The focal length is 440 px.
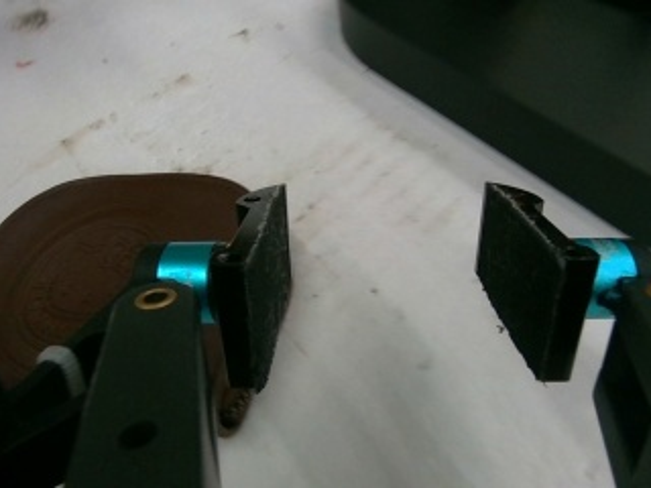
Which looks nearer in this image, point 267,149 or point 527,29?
point 267,149

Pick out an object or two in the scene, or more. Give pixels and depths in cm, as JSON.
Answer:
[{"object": "pouch", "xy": [72, 253], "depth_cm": 15.3}]

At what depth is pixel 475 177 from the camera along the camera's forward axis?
184 mm

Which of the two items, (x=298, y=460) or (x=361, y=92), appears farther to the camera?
(x=361, y=92)

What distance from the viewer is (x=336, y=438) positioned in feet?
0.443

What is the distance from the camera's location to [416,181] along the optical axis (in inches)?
7.37

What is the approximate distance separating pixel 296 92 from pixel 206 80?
0.176ft

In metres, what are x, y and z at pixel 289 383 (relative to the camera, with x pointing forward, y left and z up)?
(0.146, 0.011, -0.046)

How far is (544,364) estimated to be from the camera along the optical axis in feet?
0.265

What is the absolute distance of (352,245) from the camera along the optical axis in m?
0.173

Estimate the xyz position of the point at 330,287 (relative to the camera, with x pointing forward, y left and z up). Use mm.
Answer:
(164, -2, -16)

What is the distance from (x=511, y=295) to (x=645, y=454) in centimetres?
4.0

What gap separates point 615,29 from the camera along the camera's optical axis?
227mm

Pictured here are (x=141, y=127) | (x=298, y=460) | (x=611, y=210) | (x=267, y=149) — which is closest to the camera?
(x=298, y=460)

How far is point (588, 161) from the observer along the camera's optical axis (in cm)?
15.4

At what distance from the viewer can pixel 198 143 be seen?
219mm

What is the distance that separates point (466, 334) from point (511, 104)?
0.298 ft

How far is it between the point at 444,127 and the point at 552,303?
144mm
